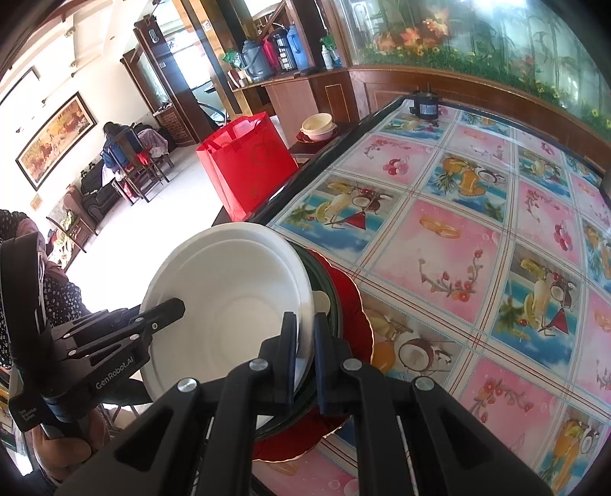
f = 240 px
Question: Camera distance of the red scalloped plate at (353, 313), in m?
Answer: 0.169 m

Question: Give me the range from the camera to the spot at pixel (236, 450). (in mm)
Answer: 39 mm

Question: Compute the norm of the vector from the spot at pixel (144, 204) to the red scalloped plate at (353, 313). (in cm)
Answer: 317.8 cm

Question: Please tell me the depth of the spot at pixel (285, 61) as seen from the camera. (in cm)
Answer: 124.9 cm

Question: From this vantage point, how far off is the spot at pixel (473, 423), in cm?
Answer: 4.2 cm

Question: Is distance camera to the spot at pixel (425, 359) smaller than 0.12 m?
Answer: No

